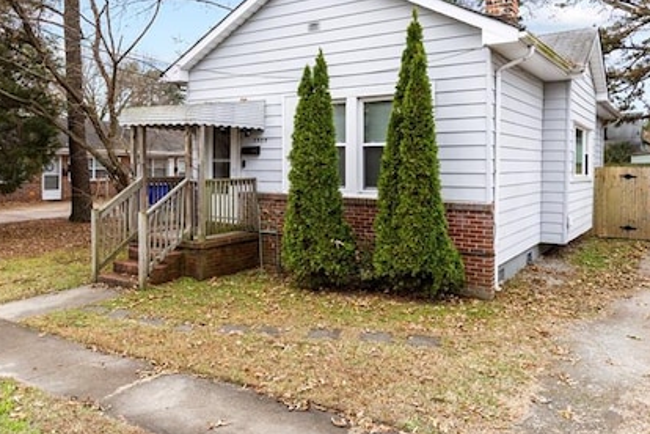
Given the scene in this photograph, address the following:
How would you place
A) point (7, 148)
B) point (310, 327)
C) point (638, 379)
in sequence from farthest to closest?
point (7, 148)
point (310, 327)
point (638, 379)

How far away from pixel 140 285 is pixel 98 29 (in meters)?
6.03

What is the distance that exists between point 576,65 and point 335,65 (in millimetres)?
4233

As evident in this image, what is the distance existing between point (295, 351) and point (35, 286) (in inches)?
200

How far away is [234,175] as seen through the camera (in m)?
9.53

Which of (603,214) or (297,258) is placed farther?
(603,214)

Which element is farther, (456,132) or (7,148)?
(7,148)

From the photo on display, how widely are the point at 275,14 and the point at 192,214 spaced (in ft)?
11.7

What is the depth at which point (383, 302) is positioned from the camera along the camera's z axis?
7.21m

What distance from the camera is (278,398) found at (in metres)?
4.31

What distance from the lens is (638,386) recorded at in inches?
186

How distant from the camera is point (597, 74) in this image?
12.0 metres

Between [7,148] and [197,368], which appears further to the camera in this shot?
[7,148]

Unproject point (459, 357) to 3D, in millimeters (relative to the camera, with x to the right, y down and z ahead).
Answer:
(1239, 1290, 5230)

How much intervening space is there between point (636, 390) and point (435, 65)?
463 cm

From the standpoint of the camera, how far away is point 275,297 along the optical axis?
7439 millimetres

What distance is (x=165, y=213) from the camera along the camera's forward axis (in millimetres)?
8333

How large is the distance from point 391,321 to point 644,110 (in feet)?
72.9

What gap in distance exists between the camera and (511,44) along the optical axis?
7018 millimetres

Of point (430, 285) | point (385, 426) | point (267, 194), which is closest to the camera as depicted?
point (385, 426)

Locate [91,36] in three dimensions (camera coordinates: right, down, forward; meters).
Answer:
(-5.00, -3.85, 11.22)

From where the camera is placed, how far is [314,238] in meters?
7.60

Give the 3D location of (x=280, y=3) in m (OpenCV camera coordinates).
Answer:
(-0.75, -3.53, 8.75)
